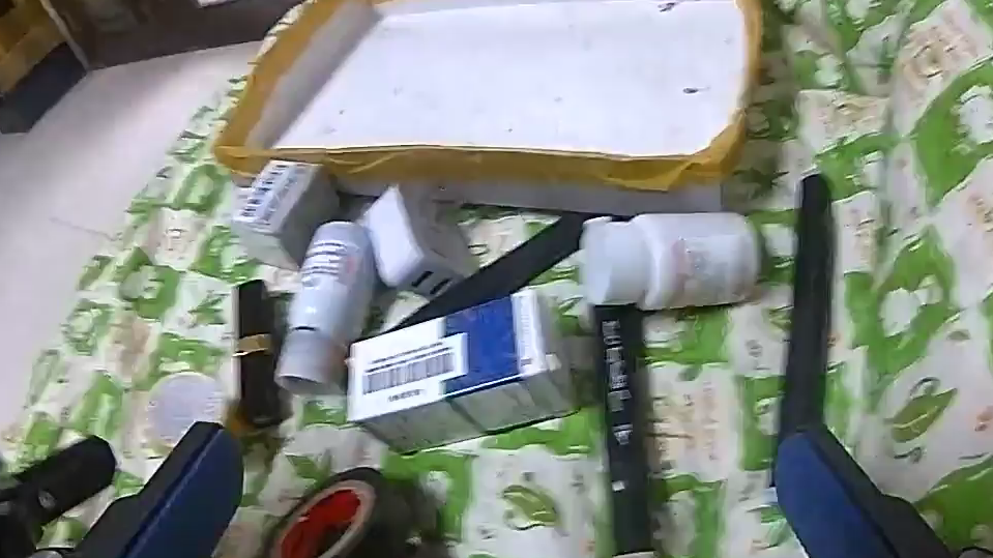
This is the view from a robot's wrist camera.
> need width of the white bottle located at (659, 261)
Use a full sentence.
To grasp the white bottle located at (659, 261), the gripper must open about 3.6 centimeters.
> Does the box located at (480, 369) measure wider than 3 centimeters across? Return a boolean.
true
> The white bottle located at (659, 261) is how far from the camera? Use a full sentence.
Along the camera's viewing axis, the white bottle located at (659, 261) is 23.1 centimeters out.
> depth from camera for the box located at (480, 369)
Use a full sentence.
The range from the camera to the box located at (480, 369) is 22.0 centimeters.
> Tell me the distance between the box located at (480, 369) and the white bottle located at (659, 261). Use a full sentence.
The 3D distance between the box located at (480, 369) and the white bottle located at (659, 261) comes to 7.6 centimeters.
